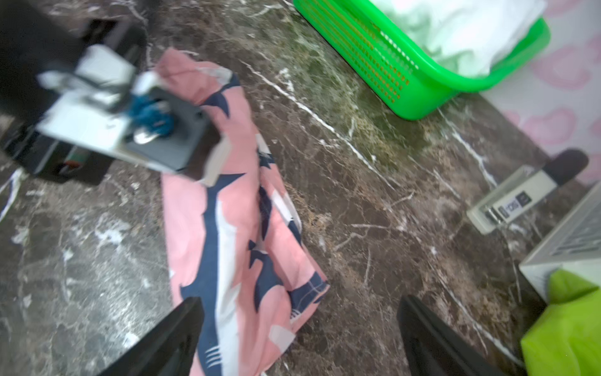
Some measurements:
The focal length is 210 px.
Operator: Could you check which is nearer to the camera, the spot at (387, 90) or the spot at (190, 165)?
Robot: spot at (190, 165)
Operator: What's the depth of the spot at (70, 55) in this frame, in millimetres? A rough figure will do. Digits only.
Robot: 107
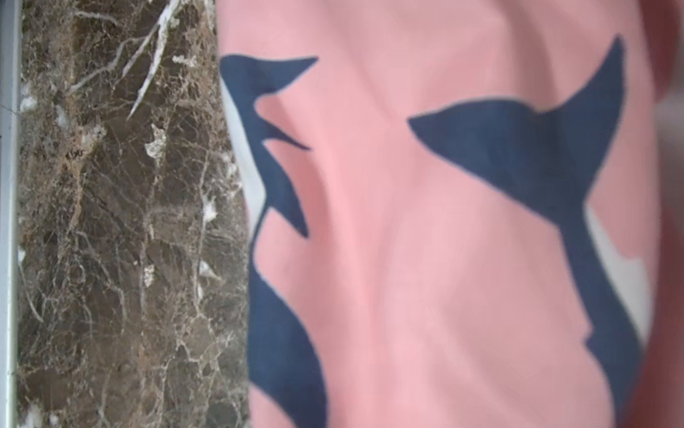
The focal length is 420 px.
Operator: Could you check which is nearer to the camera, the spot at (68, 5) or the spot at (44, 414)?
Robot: spot at (44, 414)
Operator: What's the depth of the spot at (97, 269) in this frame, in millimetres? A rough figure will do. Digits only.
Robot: 195
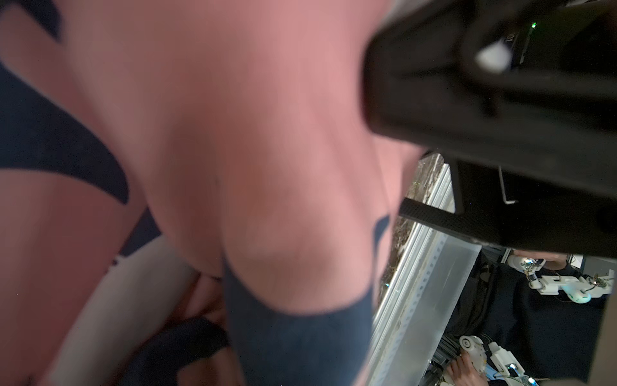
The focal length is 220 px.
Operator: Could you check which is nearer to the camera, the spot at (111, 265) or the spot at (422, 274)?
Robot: spot at (111, 265)
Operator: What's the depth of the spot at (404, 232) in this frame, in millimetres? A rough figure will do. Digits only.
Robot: 201
